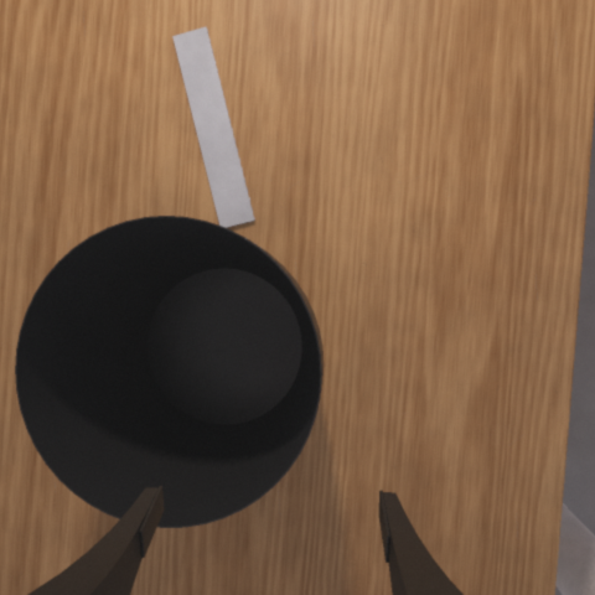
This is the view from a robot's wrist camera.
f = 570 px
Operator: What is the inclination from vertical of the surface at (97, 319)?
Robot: Roughly 9 deg
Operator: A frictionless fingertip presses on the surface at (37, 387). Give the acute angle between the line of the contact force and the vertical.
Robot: Roughly 89 deg
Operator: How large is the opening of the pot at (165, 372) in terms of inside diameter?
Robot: Roughly 0.205 meters
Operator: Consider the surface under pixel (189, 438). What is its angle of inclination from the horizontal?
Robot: Roughly 74 deg
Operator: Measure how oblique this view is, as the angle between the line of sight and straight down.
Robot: Roughly 6 deg
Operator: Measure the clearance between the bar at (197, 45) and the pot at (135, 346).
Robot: Roughly 0.035 meters
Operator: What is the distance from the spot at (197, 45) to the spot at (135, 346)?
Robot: Roughly 0.294 meters
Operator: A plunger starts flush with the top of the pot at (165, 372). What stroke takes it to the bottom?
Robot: Roughly 0.172 meters
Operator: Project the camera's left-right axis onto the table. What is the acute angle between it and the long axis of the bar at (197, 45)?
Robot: Roughly 76 deg
